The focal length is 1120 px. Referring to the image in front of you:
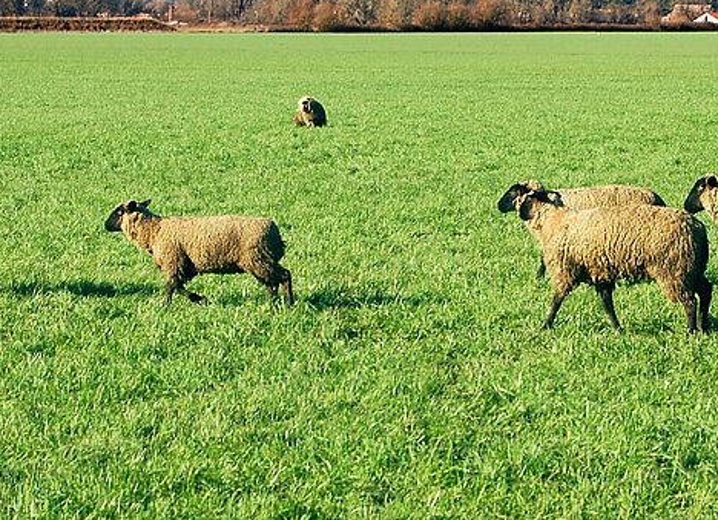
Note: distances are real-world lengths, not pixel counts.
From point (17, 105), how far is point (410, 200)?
25.5 meters

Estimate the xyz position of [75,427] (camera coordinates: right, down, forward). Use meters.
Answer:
(-2.14, 1.27, 8.52)

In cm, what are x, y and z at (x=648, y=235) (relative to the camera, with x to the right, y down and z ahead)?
(276, -23, 1067)

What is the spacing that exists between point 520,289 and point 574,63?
60440mm

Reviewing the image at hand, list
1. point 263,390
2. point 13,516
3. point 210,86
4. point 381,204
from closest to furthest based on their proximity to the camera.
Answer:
1. point 13,516
2. point 263,390
3. point 381,204
4. point 210,86

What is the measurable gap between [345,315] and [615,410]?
12.5ft

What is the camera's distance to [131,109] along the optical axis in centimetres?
3995

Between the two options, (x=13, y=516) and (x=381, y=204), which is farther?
(x=381, y=204)

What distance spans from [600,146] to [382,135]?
6.03 meters

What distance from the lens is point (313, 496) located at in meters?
7.22

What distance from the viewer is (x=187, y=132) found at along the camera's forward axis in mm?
32137

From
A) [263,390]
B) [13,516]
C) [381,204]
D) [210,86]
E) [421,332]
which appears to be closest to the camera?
[13,516]

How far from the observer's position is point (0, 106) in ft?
133

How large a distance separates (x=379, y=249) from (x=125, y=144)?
597 inches

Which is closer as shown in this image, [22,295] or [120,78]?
[22,295]

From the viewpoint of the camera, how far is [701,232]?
420 inches

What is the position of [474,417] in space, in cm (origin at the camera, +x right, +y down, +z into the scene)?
(90, 123, 870)

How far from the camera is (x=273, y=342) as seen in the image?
10.7 metres

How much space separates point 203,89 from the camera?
164 feet

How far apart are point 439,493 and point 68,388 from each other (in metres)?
3.69

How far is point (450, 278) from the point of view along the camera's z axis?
45.0 ft

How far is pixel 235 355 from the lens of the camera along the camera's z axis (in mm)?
10321

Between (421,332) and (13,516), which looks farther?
(421,332)
